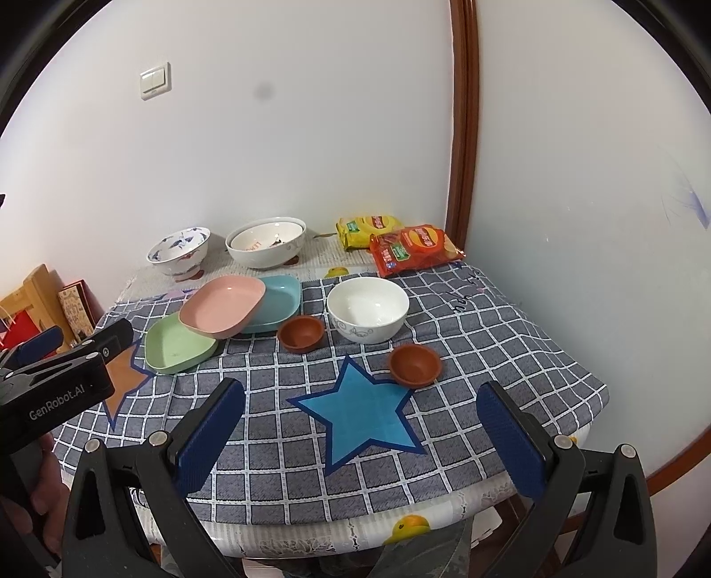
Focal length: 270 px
- point (160, 210) depth estimate: 574 mm
- depth at point (338, 460): 271 mm
- depth to point (332, 531): 203 mm
- camera-to-point (437, 388) distance: 344 mm
